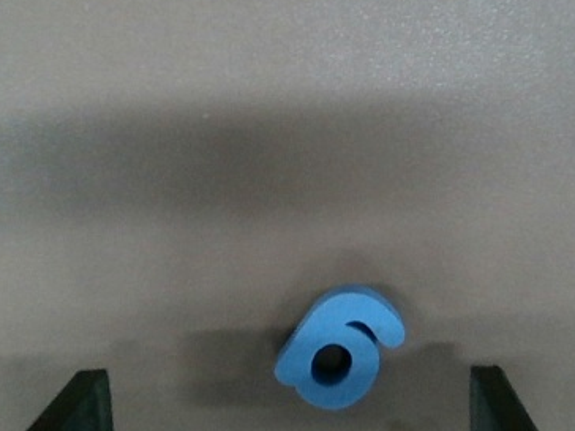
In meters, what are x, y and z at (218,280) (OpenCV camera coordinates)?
(-0.018, 0.017, 0.165)

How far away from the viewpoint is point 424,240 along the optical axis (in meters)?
0.158

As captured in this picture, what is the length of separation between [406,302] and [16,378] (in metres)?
0.108

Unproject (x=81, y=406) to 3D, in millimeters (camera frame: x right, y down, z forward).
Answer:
(-44, 41, 140)

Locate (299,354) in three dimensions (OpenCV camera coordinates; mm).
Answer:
(3, 35, 159)

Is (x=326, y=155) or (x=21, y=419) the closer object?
(x=326, y=155)

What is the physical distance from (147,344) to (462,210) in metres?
0.091

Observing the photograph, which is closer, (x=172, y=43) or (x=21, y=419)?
(x=172, y=43)

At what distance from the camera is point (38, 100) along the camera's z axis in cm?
16.1

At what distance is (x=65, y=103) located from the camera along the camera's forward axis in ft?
0.527

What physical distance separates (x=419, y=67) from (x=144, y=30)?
0.071 meters

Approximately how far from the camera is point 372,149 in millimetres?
155

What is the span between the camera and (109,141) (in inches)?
6.35

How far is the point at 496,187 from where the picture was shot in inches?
6.03

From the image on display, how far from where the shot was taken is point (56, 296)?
0.559 feet

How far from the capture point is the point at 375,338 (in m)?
0.162

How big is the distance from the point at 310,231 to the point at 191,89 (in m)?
0.048

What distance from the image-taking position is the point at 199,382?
0.560ft

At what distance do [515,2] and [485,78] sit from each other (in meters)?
0.020

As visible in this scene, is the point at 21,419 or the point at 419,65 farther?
the point at 21,419

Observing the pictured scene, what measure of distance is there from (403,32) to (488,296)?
0.072 m
